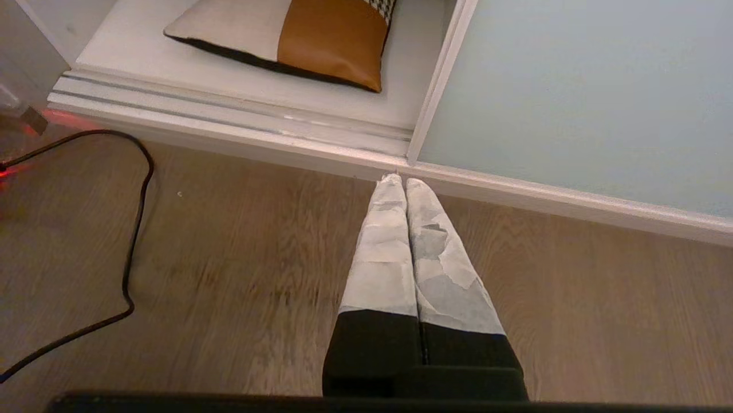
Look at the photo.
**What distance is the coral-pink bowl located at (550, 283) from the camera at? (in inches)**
Not in the image

**Does this frame include the cushion? (yes/no)**
Yes

**The sliding wardrobe door located at (578, 97) — depth? (in inches)**
21.9 in

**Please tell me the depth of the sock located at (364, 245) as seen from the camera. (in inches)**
No sock in this image

